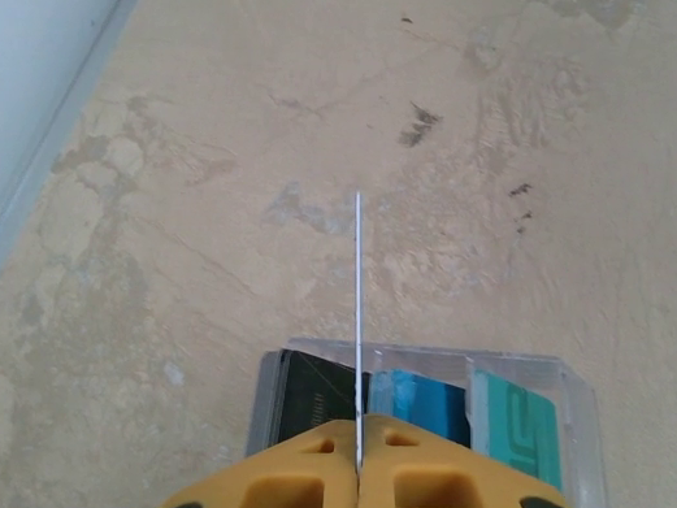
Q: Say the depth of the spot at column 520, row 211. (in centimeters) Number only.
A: 26.3
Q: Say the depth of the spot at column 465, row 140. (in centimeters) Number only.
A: 29.3
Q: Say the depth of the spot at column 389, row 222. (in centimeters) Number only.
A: 28.0
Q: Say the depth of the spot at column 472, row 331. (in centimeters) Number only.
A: 23.9
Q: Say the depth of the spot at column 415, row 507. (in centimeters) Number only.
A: 7.1
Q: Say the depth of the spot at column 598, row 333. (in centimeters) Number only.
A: 22.5
